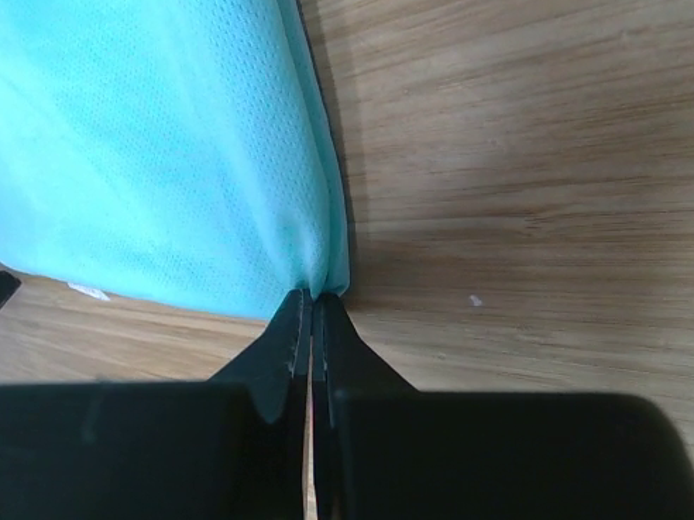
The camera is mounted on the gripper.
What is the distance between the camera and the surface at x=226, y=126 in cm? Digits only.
12.9
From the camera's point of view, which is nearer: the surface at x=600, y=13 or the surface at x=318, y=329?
surface at x=600, y=13
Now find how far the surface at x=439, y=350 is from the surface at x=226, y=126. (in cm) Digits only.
7.5
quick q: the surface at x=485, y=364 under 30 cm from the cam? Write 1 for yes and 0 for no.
1
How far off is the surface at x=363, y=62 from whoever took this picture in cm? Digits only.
11.5
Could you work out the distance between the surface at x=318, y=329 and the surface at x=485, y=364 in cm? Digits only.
4.1
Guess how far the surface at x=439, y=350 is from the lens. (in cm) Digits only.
13.8
